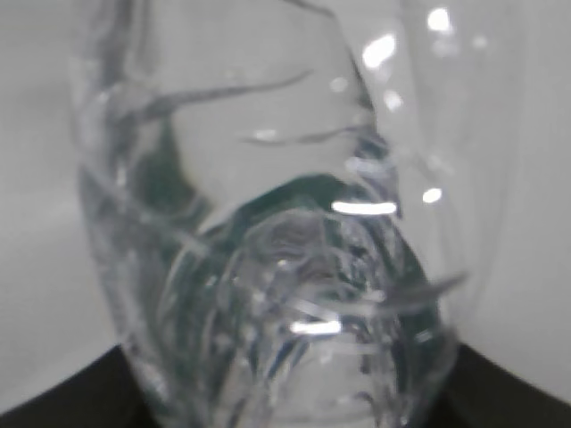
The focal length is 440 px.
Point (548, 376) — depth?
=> The distance between the lens and point (548, 376) is 0.460 meters.
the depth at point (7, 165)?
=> Looking through the camera, point (7, 165) is about 0.206 meters away.
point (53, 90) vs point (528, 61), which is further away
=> When point (53, 90) and point (528, 61) are compared by camera distance, the farther is point (528, 61).
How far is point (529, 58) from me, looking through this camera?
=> The depth of point (529, 58) is 0.412 meters.
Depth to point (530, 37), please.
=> The z-distance from the camera to point (530, 37) is 0.408 meters.
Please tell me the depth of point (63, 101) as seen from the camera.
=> The scene depth at point (63, 101) is 0.226 meters.
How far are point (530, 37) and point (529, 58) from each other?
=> The distance from point (530, 37) to point (529, 58) is 0.018 meters.
